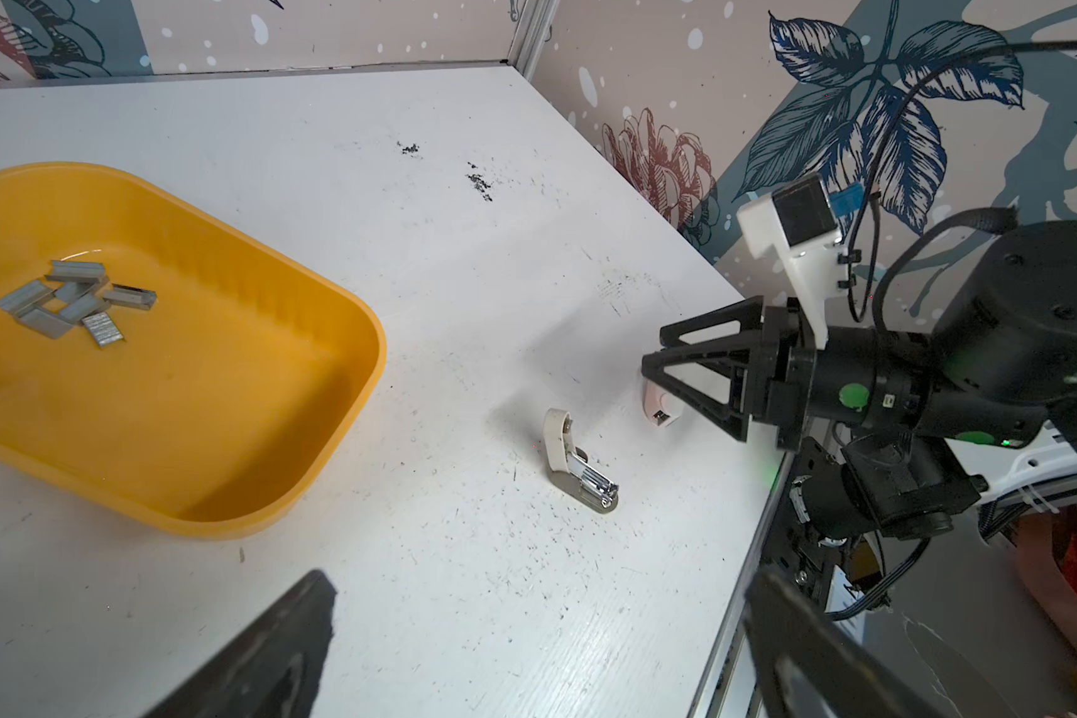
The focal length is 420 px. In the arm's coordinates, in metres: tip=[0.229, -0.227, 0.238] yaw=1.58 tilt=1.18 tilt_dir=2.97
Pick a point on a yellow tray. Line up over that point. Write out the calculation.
Yellow tray: pixel (212, 397)
Spot straight below the gripper: (387, 667)
Gap right in the picture: about -0.147 m
Gap up in the picture: about 0.139 m
Picture right, in the arm's axes = (cos(yaw), sin(yaw)) = (cos(1.58), sin(1.58)) = (-0.009, 1.000)
Picture up, in the arm's axes = (-sin(yaw), cos(yaw)) = (-1.000, -0.009)
Move = gap right * picture right + gap up * picture up = -0.147 * (-0.009, 1.000) + 0.139 * (-1.000, -0.009) = (-0.138, -0.148) m
New position = tip + move = (0.229, -0.227) + (-0.138, -0.148) = (0.091, -0.375) m
Distance to move = sqrt((-0.138)^2 + (-0.148)^2) = 0.202 m
Lined up already (within 0.02 m)? 0.202 >= 0.02, so no
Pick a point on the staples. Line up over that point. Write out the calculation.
Staples: pixel (78, 301)
Spot straight below the gripper: (387, 667)
Gap right in the picture: about -0.240 m
Gap up in the picture: about 0.182 m
Picture right, in the arm's axes = (cos(yaw), sin(yaw)) = (cos(1.58), sin(1.58)) = (-0.009, 1.000)
Picture up, in the arm's axes = (-sin(yaw), cos(yaw)) = (-1.000, -0.009)
Move = gap right * picture right + gap up * picture up = -0.240 * (-0.009, 1.000) + 0.182 * (-1.000, -0.009) = (-0.180, -0.242) m
New position = tip + move = (0.229, -0.227) + (-0.180, -0.242) = (0.049, -0.469) m
Distance to move = sqrt((-0.180)^2 + (-0.242)^2) = 0.302 m
Lined up already (within 0.02 m)? 0.302 >= 0.02, so no
